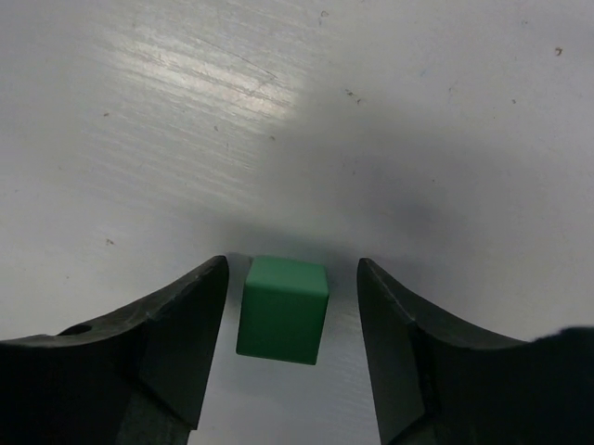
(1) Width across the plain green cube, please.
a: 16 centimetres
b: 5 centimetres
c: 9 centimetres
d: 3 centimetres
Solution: d
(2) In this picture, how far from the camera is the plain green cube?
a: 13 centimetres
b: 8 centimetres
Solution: a
